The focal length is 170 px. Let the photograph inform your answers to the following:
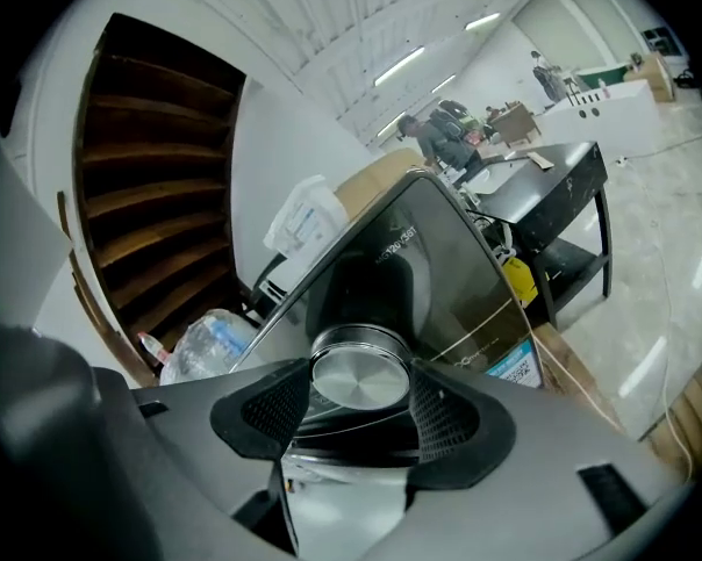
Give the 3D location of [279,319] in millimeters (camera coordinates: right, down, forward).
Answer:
(-46, 25, 106)

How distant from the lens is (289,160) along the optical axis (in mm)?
1299

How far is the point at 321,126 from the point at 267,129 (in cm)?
47.8

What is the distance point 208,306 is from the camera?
1477 mm

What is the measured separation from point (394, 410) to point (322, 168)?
1.645 m

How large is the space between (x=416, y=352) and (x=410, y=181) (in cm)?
10.1

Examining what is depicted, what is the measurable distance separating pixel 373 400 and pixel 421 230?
0.099 m

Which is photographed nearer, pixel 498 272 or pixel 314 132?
pixel 498 272

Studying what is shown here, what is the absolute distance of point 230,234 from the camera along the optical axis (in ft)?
4.966

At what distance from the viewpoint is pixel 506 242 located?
2.670 ft

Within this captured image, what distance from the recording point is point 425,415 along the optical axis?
2.76 inches

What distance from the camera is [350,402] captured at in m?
0.096

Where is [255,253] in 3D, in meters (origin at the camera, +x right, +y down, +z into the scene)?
(-0.986, -0.270, 1.664)

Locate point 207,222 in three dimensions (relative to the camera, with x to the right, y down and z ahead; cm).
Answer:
(-122.5, -48.5, 121.4)

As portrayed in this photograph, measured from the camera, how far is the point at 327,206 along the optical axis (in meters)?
0.252

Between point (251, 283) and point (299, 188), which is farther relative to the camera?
point (251, 283)

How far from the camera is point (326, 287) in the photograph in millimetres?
94

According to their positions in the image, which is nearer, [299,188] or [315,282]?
[315,282]

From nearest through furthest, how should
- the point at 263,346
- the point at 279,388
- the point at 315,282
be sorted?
the point at 279,388 < the point at 315,282 < the point at 263,346

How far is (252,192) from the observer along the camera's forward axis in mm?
1394

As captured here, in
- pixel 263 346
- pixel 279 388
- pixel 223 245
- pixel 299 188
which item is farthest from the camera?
pixel 223 245

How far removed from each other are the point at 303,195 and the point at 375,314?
0.217 meters

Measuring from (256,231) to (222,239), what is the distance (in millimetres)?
359
